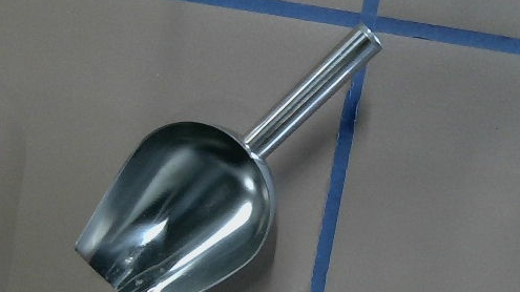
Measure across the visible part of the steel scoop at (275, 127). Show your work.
Actual size ≈ 21.6 cm
Endpoints: (108, 282), (374, 36)
Size in pixels = sqrt((374 - 108)^2 + (282 - 36)^2) = 362 px
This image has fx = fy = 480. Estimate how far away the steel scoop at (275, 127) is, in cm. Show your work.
Depth = focal length * actual size / size in pixels = 480 * 21.6 / 362 = 28.6 cm
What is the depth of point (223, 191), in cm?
28.6
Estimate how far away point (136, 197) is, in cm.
28.8
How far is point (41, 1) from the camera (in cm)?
30.7
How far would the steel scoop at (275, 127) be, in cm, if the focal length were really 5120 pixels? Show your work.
Depth = focal length * actual size / size in pixels = 5120 * 21.6 / 362 = 305.5 cm
